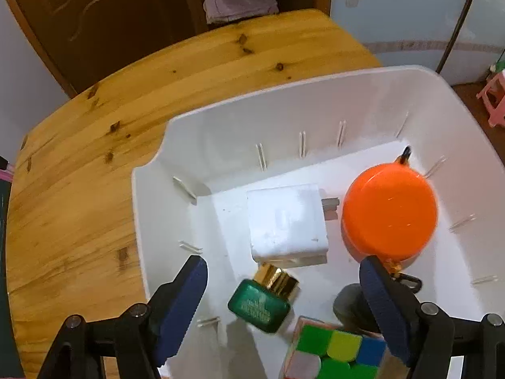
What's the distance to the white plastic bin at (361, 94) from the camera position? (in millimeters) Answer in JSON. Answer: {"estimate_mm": 177}
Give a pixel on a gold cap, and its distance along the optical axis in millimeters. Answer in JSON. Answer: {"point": [276, 281], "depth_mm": 156}
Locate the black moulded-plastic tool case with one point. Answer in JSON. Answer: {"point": null}
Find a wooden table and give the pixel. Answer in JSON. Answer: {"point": [79, 175]}
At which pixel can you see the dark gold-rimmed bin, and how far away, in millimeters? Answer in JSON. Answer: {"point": null, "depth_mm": null}
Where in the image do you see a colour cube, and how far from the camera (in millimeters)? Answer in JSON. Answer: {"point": [333, 366], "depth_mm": 114}
